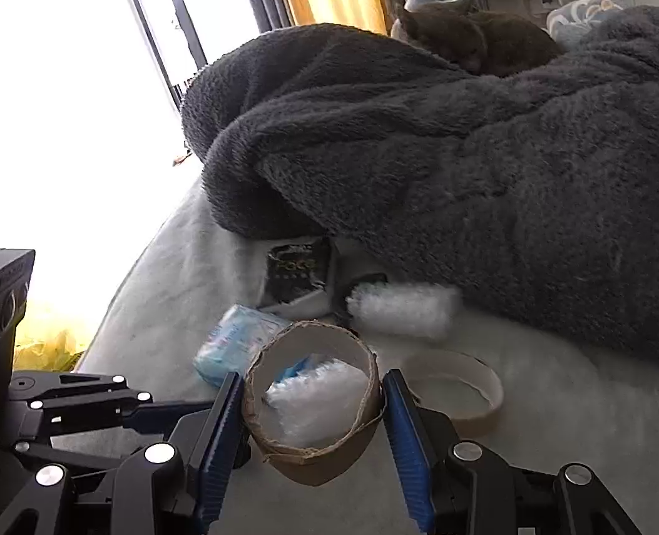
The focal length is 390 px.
- Point to the grey cat.
- 477,36
- How far back from pixel 366,464 is pixel 93,32 along the optical axis? Use a full sentence.
- The offset in depth of pixel 93,32 relative to pixel 366,464 is 47.9 inches.
- Please compute the straight-line distance between pixel 204,147 and pixel 426,179. Use a full sentence.
- A straight line from pixel 204,147 to pixel 426,179 would be 10.2 inches long.
